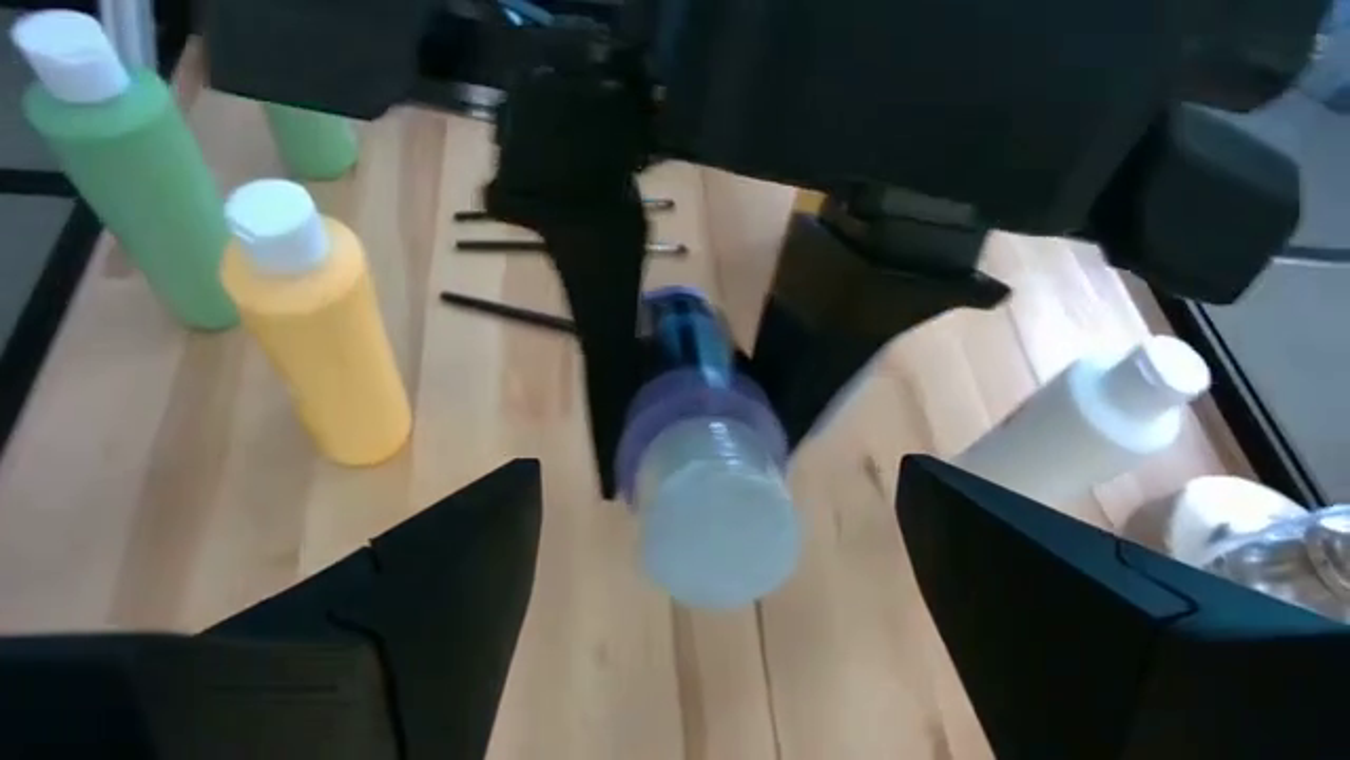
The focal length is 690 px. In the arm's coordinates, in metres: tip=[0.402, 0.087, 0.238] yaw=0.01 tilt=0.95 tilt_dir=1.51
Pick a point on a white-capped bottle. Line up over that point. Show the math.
White-capped bottle: at (1093, 423)
Where the gripper would land: (739, 493)
Error right in the picture ~ 0.175 m
Error up in the picture ~ 0.095 m
Picture right, in the arm's axes = (cos(yaw), sin(yaw)) = (cos(0.01), sin(0.01)) = (1.000, 0.010)
Picture up, in the arm's axes = (-sin(yaw), cos(yaw)) = (-0.010, 1.000)
Move = error right * picture right + error up * picture up = 0.175 * (1.000, 0.010) + 0.095 * (-0.010, 1.000) = (0.174, 0.097) m
New position = tip + move = (0.402, 0.087) + (0.174, 0.097) = (0.576, 0.184) m
Distance to move = sqrt(0.174**2 + 0.097**2) = 0.199 m
Lined up to begin with (within 0.02 m)? 0.199 >= 0.02, so no
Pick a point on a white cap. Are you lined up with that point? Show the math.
White cap: at (275, 218)
Where the gripper would land: (739, 493)
Error right in the picture ~ -0.138 m
Error up in the picture ~ 0.125 m
Picture right, in the arm's axes = (cos(yaw), sin(yaw)) = (cos(0.01), sin(0.01)) = (1.000, 0.010)
Picture up, in the arm's axes = (-sin(yaw), cos(yaw)) = (-0.010, 1.000)
Move = error right * picture right + error up * picture up = -0.138 * (1.000, 0.010) + 0.125 * (-0.010, 1.000) = (-0.139, 0.124) m
New position = tip + move = (0.402, 0.087) + (-0.139, 0.124) = (0.263, 0.211) m
Distance to move = sqrt((-0.139)**2 + 0.124**2) = 0.186 m
Lined up (within 0.02 m)? 0.186 >= 0.02, so no
